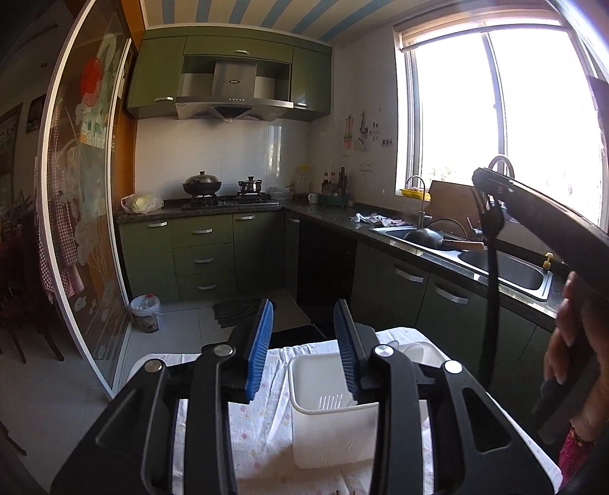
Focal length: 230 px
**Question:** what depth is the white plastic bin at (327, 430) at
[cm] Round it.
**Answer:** Close to 15 cm.

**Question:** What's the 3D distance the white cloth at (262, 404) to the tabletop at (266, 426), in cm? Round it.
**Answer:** About 4 cm, straight-line.

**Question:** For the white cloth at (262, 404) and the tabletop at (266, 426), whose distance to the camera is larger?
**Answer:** The white cloth is further away.

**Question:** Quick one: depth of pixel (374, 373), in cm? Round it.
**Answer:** Somewhere near 7 cm.

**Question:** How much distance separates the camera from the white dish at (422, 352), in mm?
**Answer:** Approximately 196 mm.

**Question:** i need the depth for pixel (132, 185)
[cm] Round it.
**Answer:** 164 cm or so.

